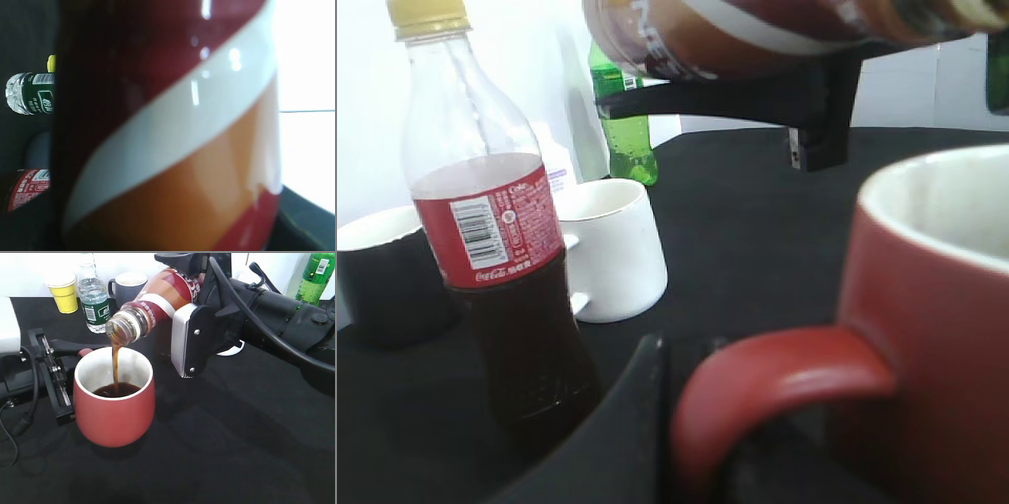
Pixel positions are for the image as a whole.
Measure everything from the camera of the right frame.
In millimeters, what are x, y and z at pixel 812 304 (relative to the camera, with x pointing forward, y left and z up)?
(356, -96, -49)

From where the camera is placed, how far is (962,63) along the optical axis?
63.3 cm

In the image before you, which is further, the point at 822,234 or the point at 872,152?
the point at 872,152

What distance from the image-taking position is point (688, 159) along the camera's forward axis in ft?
2.28

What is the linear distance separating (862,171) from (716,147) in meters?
0.22

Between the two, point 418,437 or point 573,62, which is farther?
point 573,62

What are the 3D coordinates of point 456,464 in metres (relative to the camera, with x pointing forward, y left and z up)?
(0.275, 0.115, -0.122)

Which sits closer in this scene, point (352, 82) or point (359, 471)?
point (359, 471)

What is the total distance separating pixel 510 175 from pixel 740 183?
0.39 meters

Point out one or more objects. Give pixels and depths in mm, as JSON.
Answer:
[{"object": "black mug", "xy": [379, 272], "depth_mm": 364}, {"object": "cola bottle", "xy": [496, 231], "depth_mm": 217}, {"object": "white mug", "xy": [611, 246], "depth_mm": 350}]

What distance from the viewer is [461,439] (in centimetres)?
29.1

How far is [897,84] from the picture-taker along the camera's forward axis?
0.69 m

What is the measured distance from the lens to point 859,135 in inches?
26.65

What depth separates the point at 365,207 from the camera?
0.44 meters

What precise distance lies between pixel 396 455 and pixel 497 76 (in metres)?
0.38

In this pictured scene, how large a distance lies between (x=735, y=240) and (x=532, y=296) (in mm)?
256

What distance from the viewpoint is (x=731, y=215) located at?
1.679 ft

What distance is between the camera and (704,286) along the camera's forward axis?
1.309 ft
